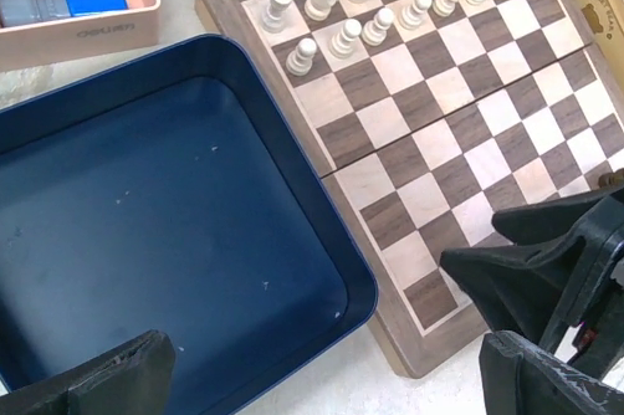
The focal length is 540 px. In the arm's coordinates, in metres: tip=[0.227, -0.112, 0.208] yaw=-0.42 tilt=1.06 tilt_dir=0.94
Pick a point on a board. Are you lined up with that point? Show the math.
Board: at (468, 122)
Where the gripper would land if it went straight down: (233, 349)
Error right in the image ≈ 0.153 m
Error up in the image ≈ 0.160 m
Image right, in the arm's axes = (cos(yaw), sin(yaw)) = (cos(-0.42), sin(-0.42)) = (0.913, -0.408)
Image up, in the arm's axes = (-sin(yaw), cos(yaw)) = (0.408, 0.913)
Move = error right · image right + error up · image up = 0.153 · (0.913, -0.408) + 0.160 · (0.408, 0.913) = (0.205, 0.084) m
Goal = tip + move = (0.227, -0.112) + (0.205, 0.084) = (0.432, -0.028) m
Distance to move = √(0.205² + 0.084²) = 0.222 m
Lined up (within 0.02 m)? 0.222 ≥ 0.02, so no
